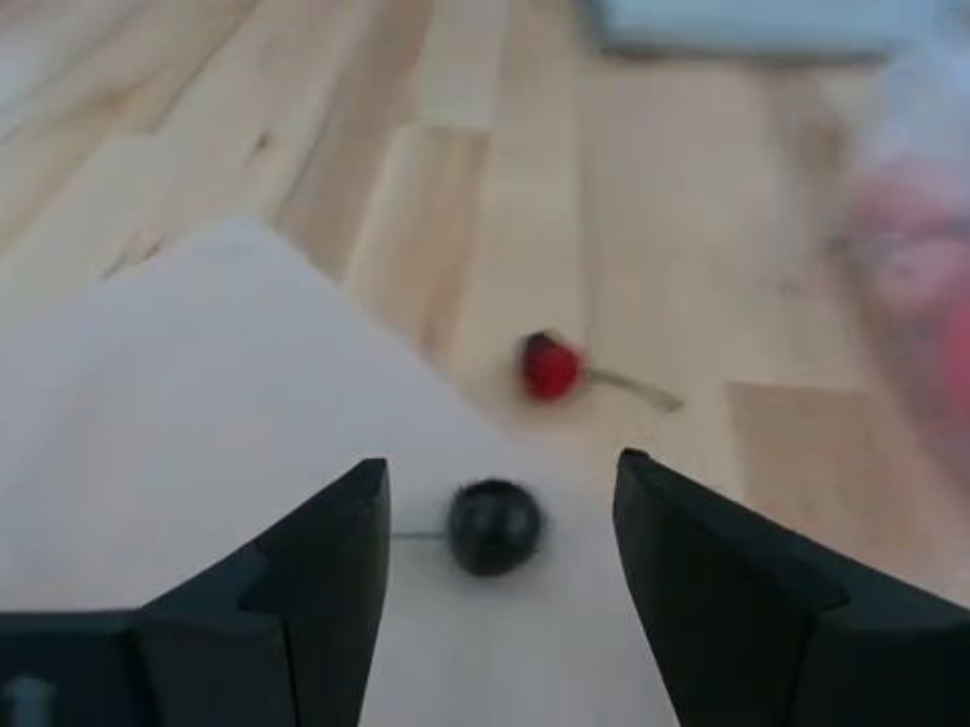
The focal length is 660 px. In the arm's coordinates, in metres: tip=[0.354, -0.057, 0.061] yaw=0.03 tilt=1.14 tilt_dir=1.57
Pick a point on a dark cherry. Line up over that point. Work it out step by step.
Dark cherry: pixel (494, 528)
Where the gripper would land: (464, 649)
Offset right in the image ~ 0.007 m
Offset up in the image ~ 0.022 m
Image right, in the arm's axes = (cos(yaw), sin(yaw)) = (cos(0.03), sin(0.03)) = (1.000, 0.030)
Image up, in the arm's axes = (-sin(yaw), cos(yaw)) = (-0.030, 1.000)
Move = offset right * image right + offset up * image up = 0.007 * (1.000, 0.030) + 0.022 * (-0.030, 1.000) = (0.006, 0.022) m
Goal = tip + move = (0.354, -0.057) + (0.006, 0.022) = (0.360, -0.035) m
Length of the move = sqrt(0.006**2 + 0.022**2) = 0.023 m
Lined up before the move (within 0.02 m)? 0.023 >= 0.02, so no
